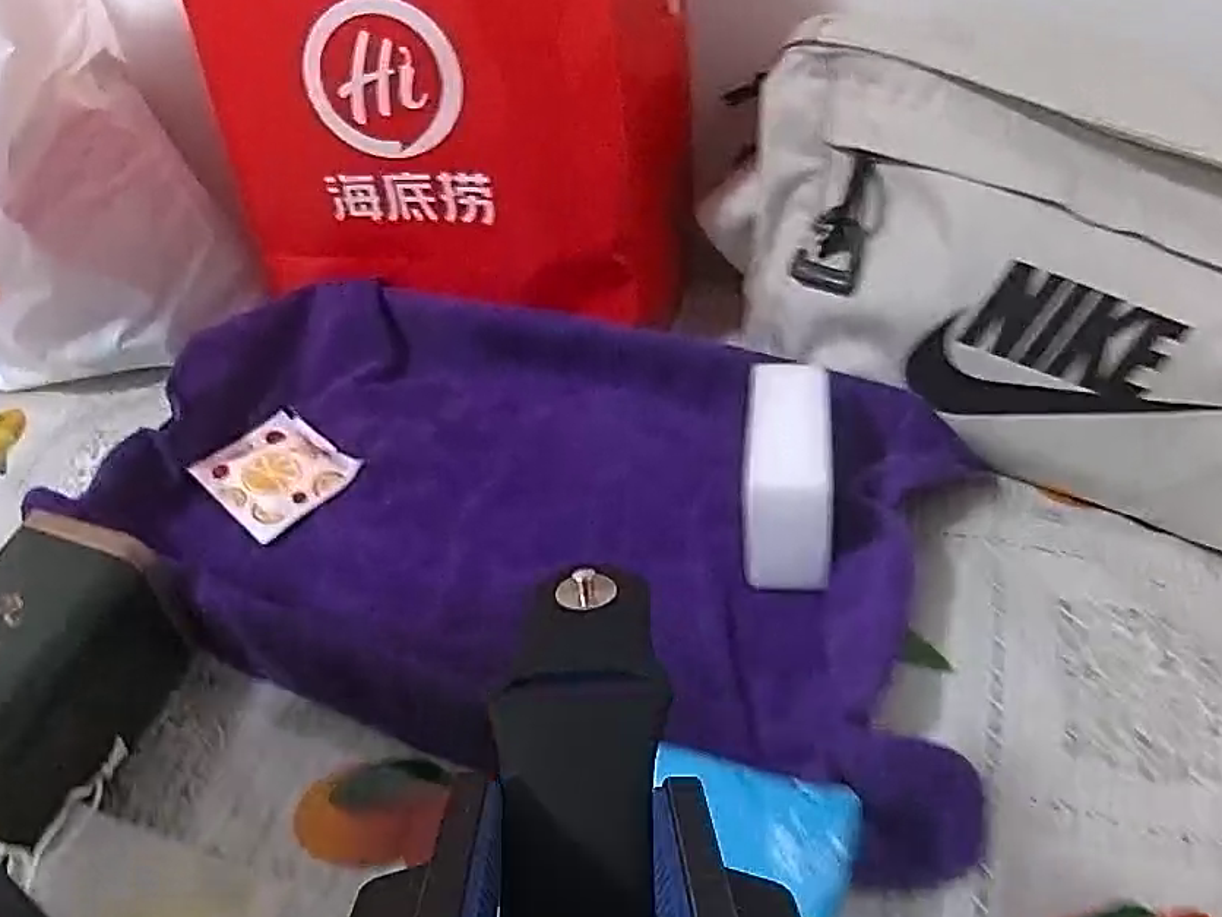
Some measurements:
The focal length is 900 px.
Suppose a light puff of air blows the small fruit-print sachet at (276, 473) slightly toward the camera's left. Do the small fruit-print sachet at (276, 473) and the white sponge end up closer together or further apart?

further apart

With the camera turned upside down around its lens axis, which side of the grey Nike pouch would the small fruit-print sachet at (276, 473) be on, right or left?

right

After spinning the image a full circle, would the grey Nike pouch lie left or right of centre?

right

